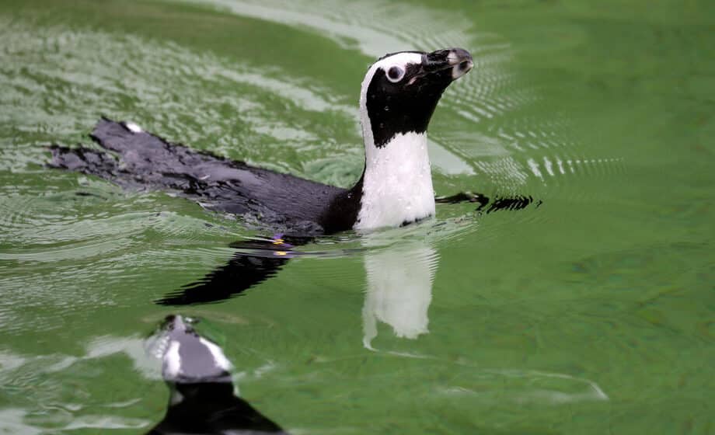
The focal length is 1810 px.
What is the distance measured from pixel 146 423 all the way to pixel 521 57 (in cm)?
894

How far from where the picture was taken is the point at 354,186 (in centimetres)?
977

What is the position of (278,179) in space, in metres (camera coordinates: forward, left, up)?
(10.37, 0.45, 0.22)

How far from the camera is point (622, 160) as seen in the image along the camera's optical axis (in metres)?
11.3

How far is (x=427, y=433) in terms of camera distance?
6121 mm

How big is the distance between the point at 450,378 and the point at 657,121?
19.4 ft

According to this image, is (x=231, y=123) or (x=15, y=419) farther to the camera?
(x=231, y=123)

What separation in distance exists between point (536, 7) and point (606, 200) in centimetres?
654

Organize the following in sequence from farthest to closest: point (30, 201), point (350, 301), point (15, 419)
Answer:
point (30, 201) > point (350, 301) > point (15, 419)

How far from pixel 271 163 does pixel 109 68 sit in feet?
10.7

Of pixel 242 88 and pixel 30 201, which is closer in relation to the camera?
pixel 30 201

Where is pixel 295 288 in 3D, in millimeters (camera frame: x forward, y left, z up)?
(8289, 284, -326)

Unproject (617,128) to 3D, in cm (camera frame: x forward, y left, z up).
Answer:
(1216, -175, 60)

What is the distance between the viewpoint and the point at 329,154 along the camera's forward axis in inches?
485

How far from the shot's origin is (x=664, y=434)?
6059 millimetres

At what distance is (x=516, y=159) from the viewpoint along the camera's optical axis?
11617 millimetres

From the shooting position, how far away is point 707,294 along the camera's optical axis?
796cm

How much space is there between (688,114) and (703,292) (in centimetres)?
450

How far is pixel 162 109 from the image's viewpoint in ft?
44.9

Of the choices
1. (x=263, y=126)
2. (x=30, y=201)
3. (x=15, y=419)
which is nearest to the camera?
(x=15, y=419)

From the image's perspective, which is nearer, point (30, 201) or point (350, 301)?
point (350, 301)

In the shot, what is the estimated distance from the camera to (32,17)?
54.6 feet

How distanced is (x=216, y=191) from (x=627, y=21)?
6.13 metres
